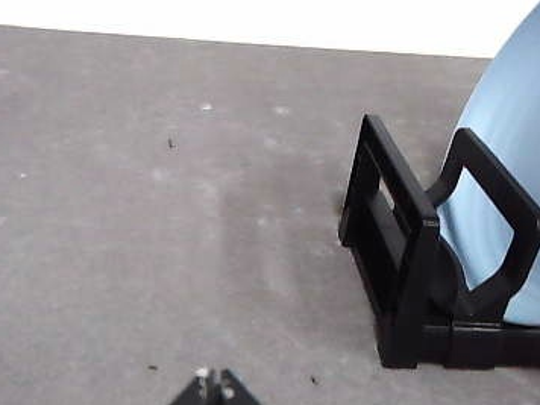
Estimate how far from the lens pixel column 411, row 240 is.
Pixel column 411, row 240 has a depth from the camera of 30.2cm.
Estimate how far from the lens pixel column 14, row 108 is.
Pixel column 14, row 108 has a depth from the camera of 53.4cm.
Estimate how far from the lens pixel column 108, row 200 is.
Pixel column 108, row 200 has a depth from the camera of 42.3cm.
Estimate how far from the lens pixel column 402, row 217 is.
Pixel column 402, row 217 has a depth from the camera of 31.9cm.
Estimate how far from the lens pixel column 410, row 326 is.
Pixel column 410, row 326 has a depth from the camera of 31.3cm.
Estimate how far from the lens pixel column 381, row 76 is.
Pixel column 381, row 76 has a depth from the camera of 71.1cm.
